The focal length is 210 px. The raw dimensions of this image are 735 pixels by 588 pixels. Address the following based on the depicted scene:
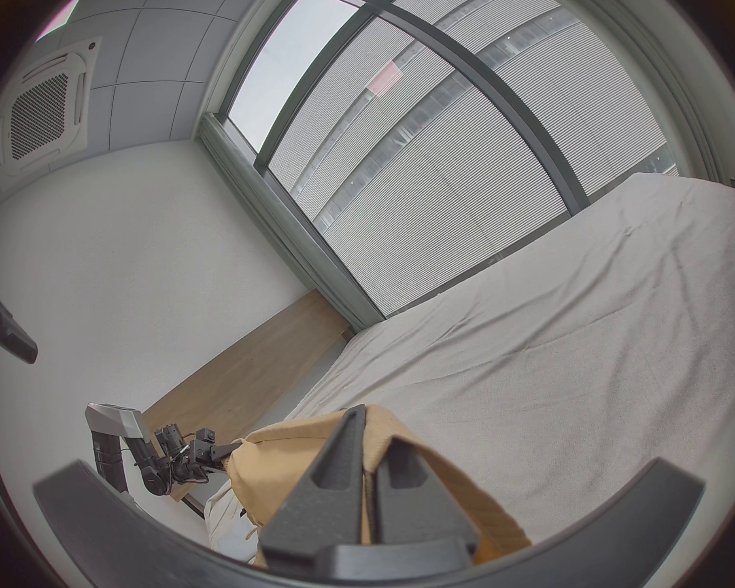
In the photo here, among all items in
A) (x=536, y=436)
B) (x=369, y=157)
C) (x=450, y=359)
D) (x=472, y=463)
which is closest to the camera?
(x=536, y=436)

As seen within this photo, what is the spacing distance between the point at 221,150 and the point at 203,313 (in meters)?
1.393

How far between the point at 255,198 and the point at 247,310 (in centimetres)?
86.0

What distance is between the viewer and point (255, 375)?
1.003m

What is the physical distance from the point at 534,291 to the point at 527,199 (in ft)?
2.257

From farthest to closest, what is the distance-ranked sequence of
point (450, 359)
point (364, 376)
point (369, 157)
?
1. point (369, 157)
2. point (364, 376)
3. point (450, 359)

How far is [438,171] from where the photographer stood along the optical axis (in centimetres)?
101.5

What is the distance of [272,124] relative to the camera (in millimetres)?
1323

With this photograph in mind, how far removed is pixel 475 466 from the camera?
244mm

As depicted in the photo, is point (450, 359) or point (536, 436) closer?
point (536, 436)

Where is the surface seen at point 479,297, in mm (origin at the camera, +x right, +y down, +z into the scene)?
(432, 11, 748)

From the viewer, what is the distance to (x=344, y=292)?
57.07 inches

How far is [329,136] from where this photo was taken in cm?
118.1

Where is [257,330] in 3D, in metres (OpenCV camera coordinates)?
(-0.653, 0.216, 1.143)

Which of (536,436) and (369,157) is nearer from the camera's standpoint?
(536,436)

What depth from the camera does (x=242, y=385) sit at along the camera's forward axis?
36.82 inches

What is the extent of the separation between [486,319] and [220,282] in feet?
4.710

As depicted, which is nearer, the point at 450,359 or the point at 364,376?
the point at 450,359

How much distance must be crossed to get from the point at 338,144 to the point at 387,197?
1.612 feet

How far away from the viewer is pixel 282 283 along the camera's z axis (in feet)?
4.933

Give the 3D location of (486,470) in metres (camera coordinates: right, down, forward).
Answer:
(0.179, 0.263, 0.228)

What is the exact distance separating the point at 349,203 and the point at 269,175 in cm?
79.9

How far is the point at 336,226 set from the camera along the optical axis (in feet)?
4.787
